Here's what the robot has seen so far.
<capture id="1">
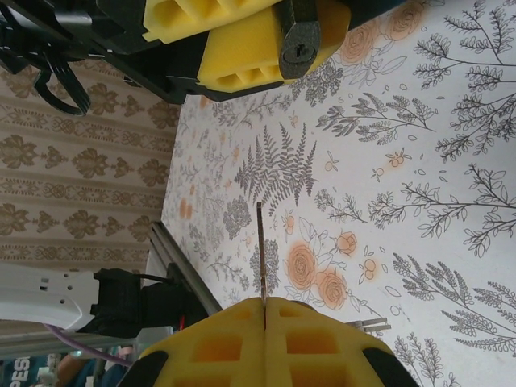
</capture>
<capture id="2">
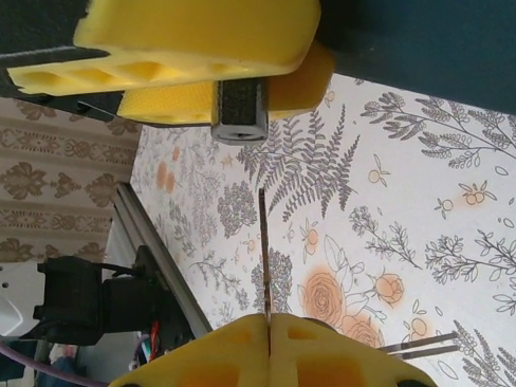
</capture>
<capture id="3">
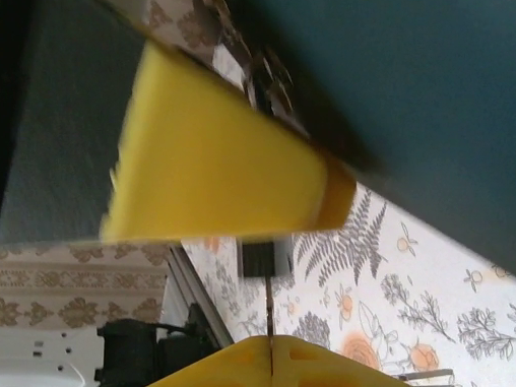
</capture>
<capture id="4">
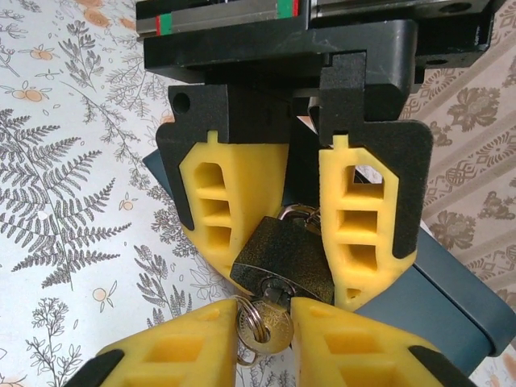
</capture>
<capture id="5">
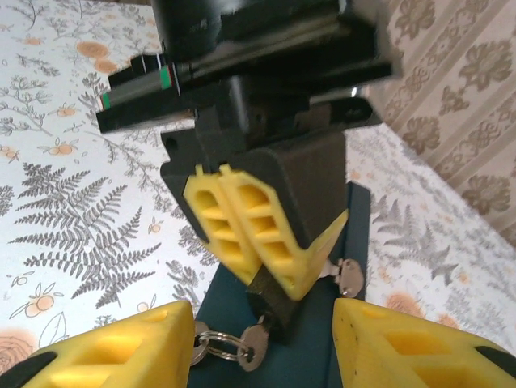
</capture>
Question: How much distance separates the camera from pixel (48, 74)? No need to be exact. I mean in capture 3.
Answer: 8cm

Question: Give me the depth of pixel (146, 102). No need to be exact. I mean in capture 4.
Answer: 33cm

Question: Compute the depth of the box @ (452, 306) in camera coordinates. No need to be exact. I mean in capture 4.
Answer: 12cm

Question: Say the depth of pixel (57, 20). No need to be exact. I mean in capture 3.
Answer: 8cm

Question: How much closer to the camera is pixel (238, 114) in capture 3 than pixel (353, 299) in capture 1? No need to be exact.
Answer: 15cm

